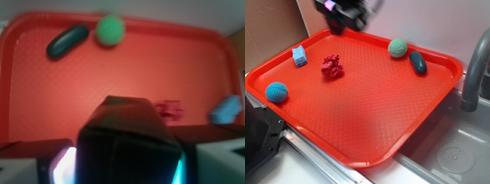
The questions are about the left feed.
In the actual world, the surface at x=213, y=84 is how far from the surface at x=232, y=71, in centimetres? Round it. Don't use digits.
Five centimetres

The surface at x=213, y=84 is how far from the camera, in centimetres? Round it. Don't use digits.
Twenty-seven centimetres

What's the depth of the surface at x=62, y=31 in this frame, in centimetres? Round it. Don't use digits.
Twenty-one centimetres

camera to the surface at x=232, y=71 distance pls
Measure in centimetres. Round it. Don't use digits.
Twenty-eight centimetres

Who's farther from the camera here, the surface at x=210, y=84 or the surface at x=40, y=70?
The surface at x=210, y=84

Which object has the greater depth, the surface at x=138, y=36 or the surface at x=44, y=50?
The surface at x=138, y=36

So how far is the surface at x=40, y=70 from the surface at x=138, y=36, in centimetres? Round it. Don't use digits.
Sixteen centimetres

